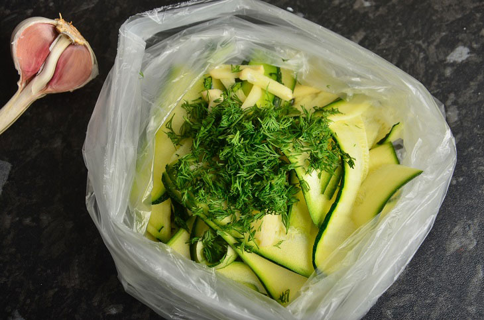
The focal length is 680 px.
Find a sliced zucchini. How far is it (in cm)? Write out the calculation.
Pixel: (345, 195)
Edge pixels: (325, 270), (358, 116)
Size in the image = √((358 − 325)² + (270 − 116)²) = 157 px
Physical size ≈ 8.0 cm
Distance from the camera = focal length × physical size ÷ size in the image = 680 × 8.0 ÷ 157 = 34.6 cm
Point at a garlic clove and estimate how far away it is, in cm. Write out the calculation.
Pixel: (32, 46)
Edge pixels: (18, 87), (41, 17)
Size in the image = √((41 − 18)² + (87 − 17)²) = 74 px
Physical size ≈ 4.1 cm
Distance from the camera = focal length × physical size ÷ size in the image = 680 × 4.1 ÷ 74 = 37.7 cm
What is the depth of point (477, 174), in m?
0.398
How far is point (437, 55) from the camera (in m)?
0.408
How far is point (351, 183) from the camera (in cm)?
34.1
